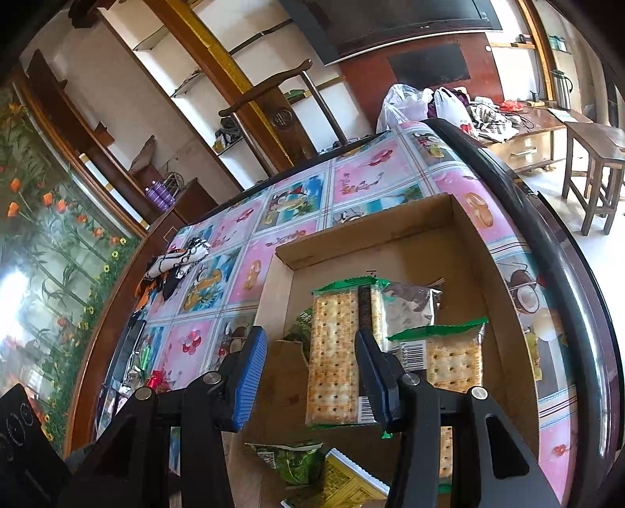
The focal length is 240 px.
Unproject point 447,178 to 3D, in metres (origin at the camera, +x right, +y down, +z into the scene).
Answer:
(0.172, -0.113, 0.245)

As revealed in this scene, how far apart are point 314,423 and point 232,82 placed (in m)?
1.550

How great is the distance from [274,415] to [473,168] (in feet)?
1.205

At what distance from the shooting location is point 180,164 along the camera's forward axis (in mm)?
1518

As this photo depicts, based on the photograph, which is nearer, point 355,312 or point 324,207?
point 355,312

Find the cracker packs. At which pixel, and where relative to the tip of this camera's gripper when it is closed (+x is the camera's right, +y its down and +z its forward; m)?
[338,351], offset (0.017, 0.014, 0.013)

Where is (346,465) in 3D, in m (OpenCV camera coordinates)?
(0.025, 0.126, 0.116)

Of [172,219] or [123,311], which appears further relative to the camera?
[172,219]

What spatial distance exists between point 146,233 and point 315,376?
1594 mm

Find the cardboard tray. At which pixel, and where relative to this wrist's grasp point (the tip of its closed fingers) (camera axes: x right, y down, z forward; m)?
[465,250], offset (0.142, -0.055, 0.056)

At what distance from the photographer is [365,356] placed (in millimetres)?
94

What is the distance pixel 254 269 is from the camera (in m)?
0.347

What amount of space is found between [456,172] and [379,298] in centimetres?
21.9

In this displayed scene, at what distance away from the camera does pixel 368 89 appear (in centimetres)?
108.0

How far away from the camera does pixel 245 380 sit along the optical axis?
0.084 meters

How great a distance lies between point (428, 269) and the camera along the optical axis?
0.198 metres

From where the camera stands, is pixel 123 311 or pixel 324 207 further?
pixel 123 311

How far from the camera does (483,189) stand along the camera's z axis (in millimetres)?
212

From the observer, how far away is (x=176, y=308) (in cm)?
40.7
